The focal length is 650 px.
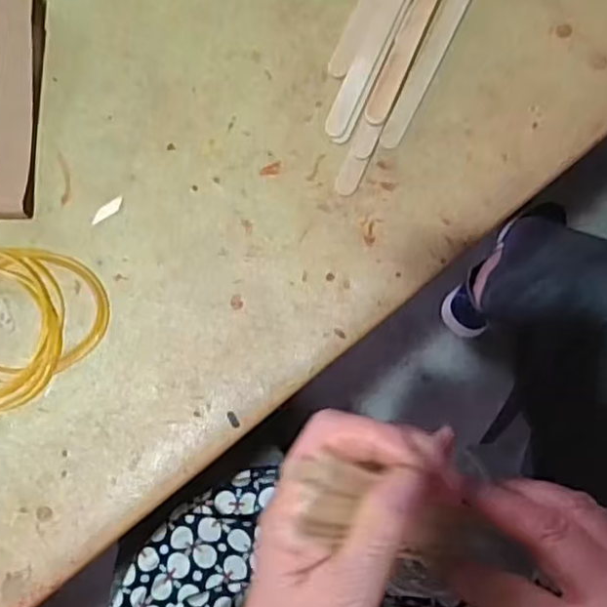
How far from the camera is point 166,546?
1.457 feet

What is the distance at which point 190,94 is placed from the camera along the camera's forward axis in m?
0.302

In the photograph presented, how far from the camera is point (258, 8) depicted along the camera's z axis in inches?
12.11

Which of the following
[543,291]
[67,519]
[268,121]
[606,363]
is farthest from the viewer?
[543,291]

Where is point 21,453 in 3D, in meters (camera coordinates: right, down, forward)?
(-0.122, 0.065, 0.278)

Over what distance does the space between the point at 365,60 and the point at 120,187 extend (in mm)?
123

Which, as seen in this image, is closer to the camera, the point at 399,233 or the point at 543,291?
the point at 399,233

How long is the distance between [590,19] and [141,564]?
41.5cm

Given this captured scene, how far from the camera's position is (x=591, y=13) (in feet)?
0.982

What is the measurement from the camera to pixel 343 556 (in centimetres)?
23.9

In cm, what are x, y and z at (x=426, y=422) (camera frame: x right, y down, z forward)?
(19.3, 18.7, 101.1)

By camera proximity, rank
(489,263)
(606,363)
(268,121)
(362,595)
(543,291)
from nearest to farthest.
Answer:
(362,595), (268,121), (606,363), (543,291), (489,263)

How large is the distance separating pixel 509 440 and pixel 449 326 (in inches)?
20.10

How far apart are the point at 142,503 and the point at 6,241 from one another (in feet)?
0.431

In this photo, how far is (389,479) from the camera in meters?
0.236

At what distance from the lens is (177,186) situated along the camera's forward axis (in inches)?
11.65

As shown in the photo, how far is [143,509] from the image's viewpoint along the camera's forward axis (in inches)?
10.75

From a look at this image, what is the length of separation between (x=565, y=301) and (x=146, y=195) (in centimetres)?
41.1

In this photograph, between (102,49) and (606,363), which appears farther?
(606,363)

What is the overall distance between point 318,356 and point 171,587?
25.3cm

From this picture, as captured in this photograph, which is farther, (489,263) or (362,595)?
(489,263)

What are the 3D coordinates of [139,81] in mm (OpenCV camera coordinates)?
(-75, -100, 303)

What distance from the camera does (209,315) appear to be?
28.5cm
